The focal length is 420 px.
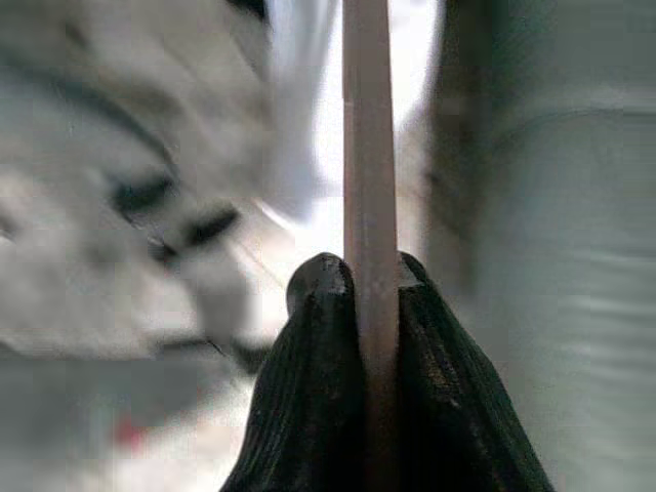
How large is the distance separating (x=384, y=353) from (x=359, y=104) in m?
0.047

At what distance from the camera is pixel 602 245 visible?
419 millimetres

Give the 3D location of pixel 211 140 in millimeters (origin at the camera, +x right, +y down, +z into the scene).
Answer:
(-259, -223, 912)

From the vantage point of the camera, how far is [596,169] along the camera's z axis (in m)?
0.439

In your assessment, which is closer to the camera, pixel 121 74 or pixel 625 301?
pixel 625 301

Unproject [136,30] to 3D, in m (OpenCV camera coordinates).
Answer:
(-0.475, -0.524, 1.013)

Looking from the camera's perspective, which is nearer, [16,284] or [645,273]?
[645,273]

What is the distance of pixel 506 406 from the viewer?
62mm

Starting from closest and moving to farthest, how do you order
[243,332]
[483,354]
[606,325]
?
[483,354] → [606,325] → [243,332]

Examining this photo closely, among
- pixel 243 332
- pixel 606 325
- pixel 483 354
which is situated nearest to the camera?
pixel 483 354

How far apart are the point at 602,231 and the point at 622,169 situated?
0.074 m

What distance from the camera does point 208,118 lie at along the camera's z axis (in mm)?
928

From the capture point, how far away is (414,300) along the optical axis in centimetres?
7.1

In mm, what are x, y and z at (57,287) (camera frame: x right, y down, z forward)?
(-576, 98, 871)

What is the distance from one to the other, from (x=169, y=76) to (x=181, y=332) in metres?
0.596

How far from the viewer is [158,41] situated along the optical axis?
39.28 inches

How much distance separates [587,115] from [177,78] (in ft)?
2.797

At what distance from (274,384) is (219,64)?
3.407 feet

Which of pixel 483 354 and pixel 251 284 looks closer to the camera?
pixel 483 354

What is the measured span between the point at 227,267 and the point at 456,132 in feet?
1.886

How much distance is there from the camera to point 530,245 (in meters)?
0.454

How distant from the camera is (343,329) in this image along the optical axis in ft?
0.220

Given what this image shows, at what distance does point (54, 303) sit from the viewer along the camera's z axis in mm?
864
